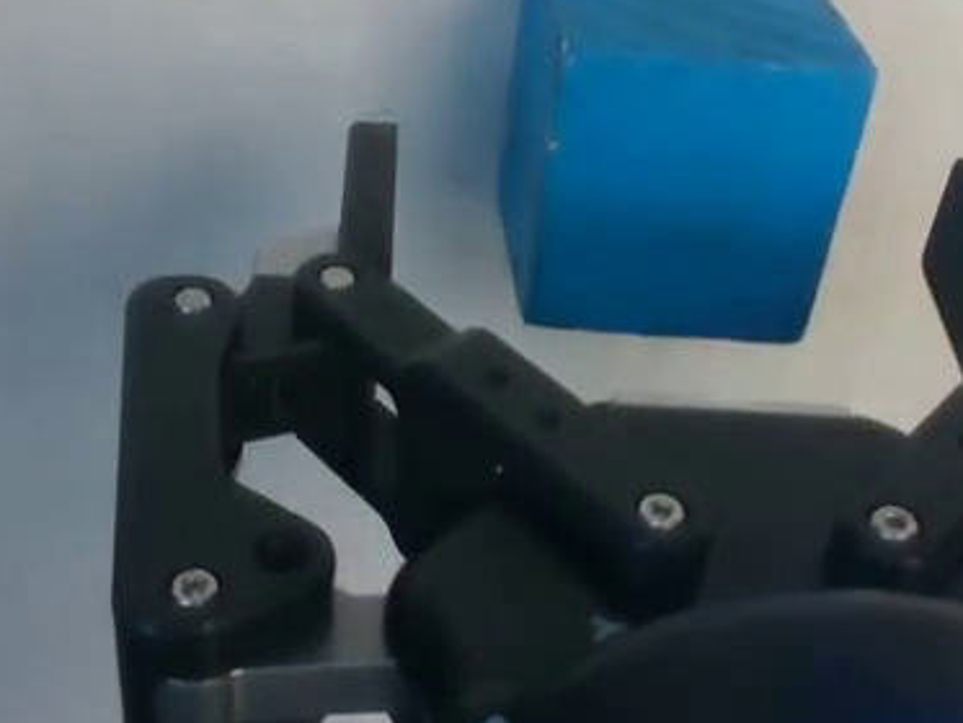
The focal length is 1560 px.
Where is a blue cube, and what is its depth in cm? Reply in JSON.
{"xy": [690, 86], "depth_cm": 23.6}
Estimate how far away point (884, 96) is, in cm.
29.6
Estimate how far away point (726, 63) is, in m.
0.234
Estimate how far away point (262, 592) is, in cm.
14.5
